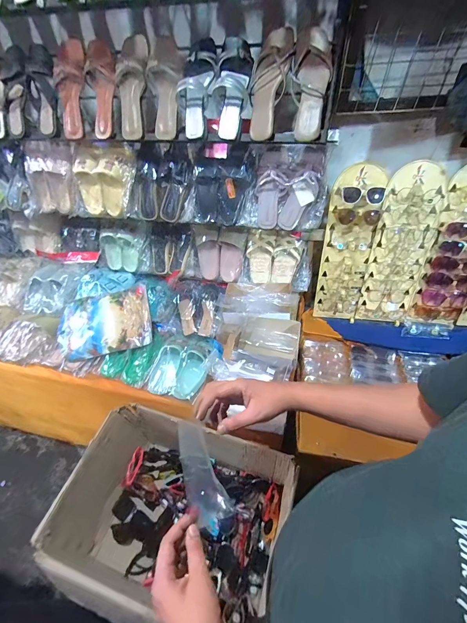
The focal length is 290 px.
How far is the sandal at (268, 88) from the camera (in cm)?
70.4
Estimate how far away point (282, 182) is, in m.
0.841
